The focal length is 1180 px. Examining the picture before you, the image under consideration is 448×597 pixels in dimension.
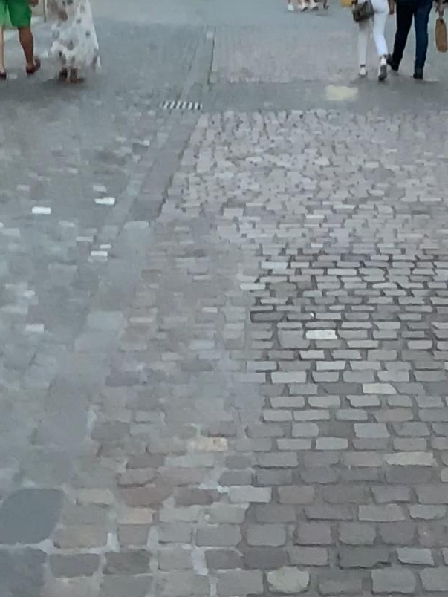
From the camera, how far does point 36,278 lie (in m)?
4.63

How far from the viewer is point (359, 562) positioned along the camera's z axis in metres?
2.57

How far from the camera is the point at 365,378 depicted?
12.0 feet

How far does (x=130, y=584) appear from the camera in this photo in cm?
253

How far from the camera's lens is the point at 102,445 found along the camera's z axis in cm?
324

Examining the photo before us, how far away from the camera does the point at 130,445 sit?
128 inches
